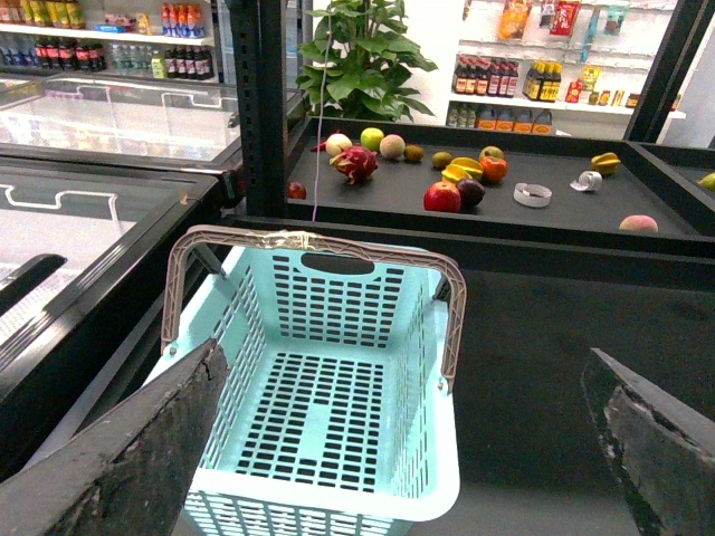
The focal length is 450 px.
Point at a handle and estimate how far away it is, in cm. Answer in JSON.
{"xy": [304, 240], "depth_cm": 41.2}
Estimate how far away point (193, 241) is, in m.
0.429
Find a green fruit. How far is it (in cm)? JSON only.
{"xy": [440, 159], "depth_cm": 146.1}
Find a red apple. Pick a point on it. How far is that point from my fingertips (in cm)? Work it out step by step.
Where the fingertips would meet: at (402, 354), depth ≈ 10.2 cm
Red apple: at (442, 198), depth ≈ 115.5 cm
Ahead = object depth - fingertip depth = 115.5 - 10.2 = 105.3 cm
Right of the fingertips ≈ 21.2 cm
Down from the fingertips ≈ -21.5 cm
Total distance = √(ahead² + right² + down²) = √(105.3² + 21.2² + (-21.5)²) = 109.5 cm
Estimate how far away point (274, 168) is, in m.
0.932
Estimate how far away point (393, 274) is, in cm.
66.1
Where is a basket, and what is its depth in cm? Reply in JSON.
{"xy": [333, 438], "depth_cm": 59.9}
